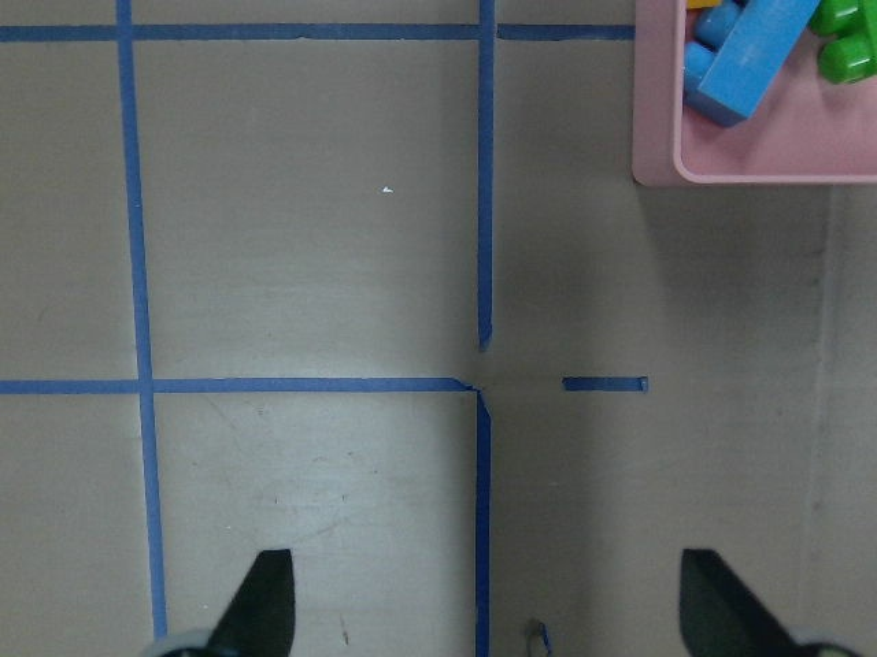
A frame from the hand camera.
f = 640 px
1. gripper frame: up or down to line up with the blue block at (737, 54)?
up
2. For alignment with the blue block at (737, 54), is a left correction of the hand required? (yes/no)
no
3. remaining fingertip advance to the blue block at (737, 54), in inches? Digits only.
10.0
